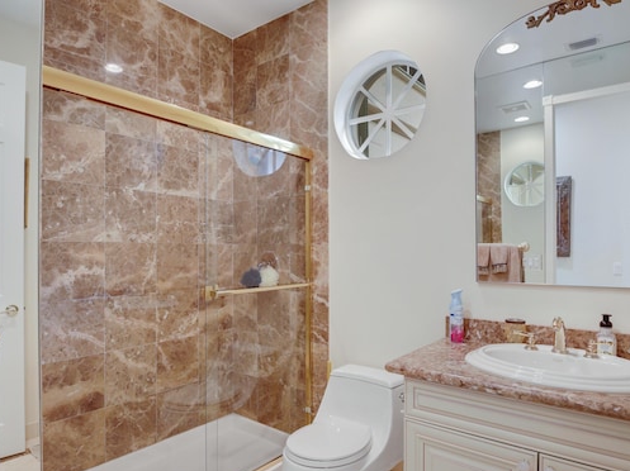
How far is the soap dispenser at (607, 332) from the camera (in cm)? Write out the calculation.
Edge pixels: (607, 313), (607, 354)
True size ≈ 15.6 cm
Apparent size = 354 - 313 = 41 px
Focal length ≈ 390 px
Depth = focal length · true size / apparent size = 390 · 15.6 / 41 = 148.4 cm
